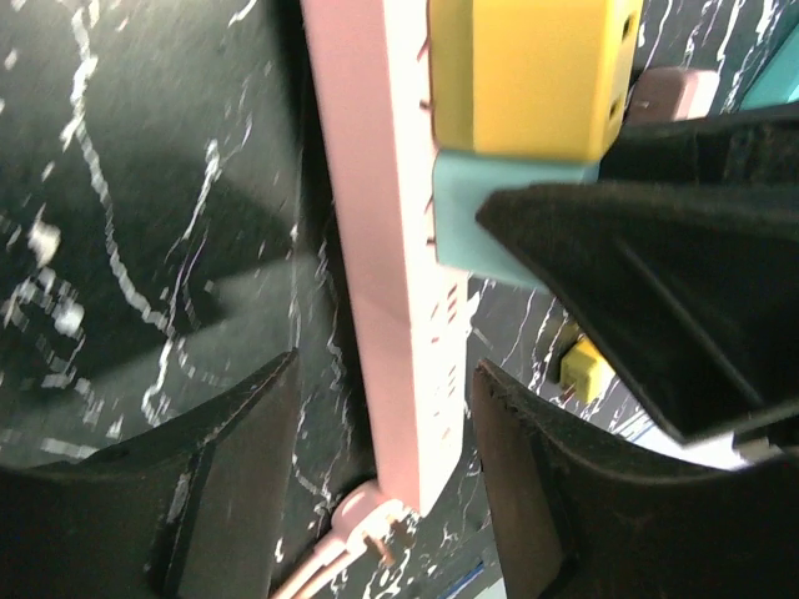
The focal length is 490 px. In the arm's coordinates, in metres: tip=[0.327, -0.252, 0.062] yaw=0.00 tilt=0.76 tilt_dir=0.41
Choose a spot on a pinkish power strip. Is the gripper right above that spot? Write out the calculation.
Pinkish power strip: at (367, 44)
Going straight down, the gripper lands at: (303, 301)
Gap right in the image: about 0.005 m
Gap up in the image: about 0.086 m
Image right, in the arm's axes = (cos(yaw), sin(yaw)) = (cos(0.00), sin(0.00)) = (1.000, 0.000)
Image up, in the arm's axes = (-sin(yaw), cos(yaw)) = (0.000, 1.000)
Move = gap right * image right + gap up * image up = 0.005 * (1.000, 0.000) + 0.086 * (0.000, 1.000) = (0.005, 0.086) m
New position = tip + move = (0.327, -0.252) + (0.005, 0.086) = (0.332, -0.166) m
Distance to move = sqrt(0.005^2 + 0.086^2) = 0.086 m
Lined up (within 0.02 m)? 0.086 >= 0.02, so no
